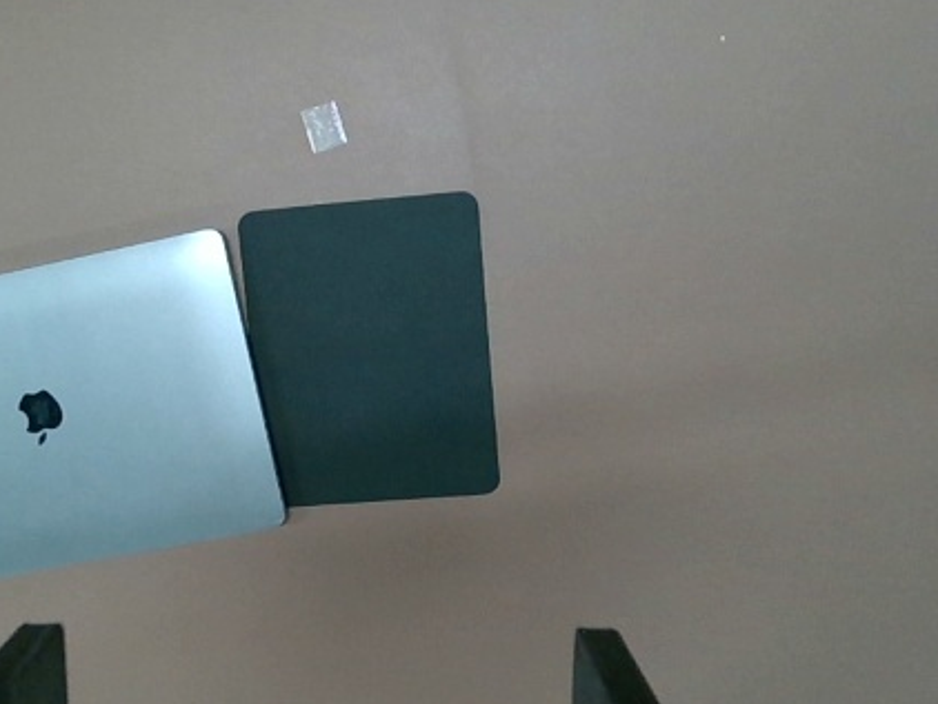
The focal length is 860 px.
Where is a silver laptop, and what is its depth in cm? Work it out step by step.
Location: (50, 414)
Edges: (17, 271), (81, 559)
Size in the image = √((81 - 17)² + (559 - 271)²) = 295 px
Real size ≈ 20.6 cm
Depth = focal length · real size / size in the image = 860 · 20.6 / 295 = 60.1 cm
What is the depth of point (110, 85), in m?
0.580
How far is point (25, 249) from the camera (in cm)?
59.6
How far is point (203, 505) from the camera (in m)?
0.593
